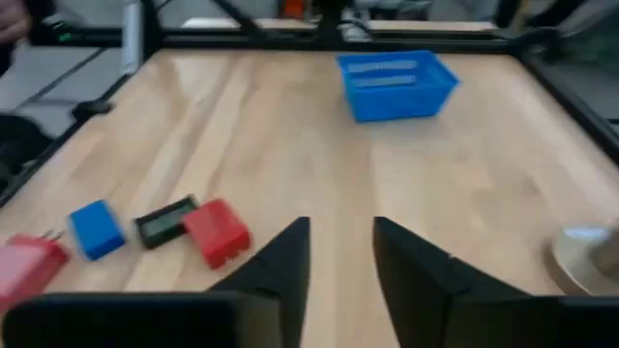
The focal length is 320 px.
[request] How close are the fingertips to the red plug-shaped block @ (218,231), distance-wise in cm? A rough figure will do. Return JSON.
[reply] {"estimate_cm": 21}
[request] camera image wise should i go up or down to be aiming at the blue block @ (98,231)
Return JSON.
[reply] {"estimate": "down"}
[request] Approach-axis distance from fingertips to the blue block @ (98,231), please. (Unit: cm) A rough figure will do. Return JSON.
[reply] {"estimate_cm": 17}
